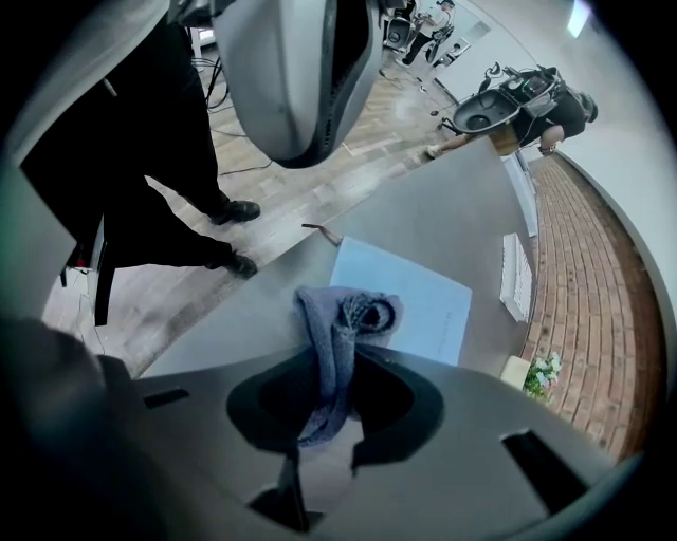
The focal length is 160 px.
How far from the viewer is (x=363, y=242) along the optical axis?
0.473 ft

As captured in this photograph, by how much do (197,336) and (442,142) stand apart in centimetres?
257.7

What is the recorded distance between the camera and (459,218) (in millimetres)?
217

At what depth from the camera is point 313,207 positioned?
36.50 inches

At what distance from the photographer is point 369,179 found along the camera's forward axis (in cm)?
107.3

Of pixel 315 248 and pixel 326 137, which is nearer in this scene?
pixel 326 137

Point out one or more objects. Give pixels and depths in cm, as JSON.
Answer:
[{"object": "notebook", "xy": [423, 300], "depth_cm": 16.3}, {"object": "cloth", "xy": [336, 341], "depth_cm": 9.1}]

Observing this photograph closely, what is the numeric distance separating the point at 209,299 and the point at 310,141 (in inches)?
37.56

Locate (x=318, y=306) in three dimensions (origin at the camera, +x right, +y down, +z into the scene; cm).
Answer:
(-1.2, 2.6, 10.1)

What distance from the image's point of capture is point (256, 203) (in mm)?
816

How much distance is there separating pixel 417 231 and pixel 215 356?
0.239 meters

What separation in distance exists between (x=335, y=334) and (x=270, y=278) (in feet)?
0.222

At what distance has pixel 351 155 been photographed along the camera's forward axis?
1.036m

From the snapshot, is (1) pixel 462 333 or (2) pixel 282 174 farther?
(2) pixel 282 174

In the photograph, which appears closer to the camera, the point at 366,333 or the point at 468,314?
the point at 366,333

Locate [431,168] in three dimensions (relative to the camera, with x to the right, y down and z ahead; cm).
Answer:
(14.4, -15.1, 20.3)

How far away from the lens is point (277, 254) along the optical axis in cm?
84.5

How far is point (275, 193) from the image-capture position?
33.63 inches
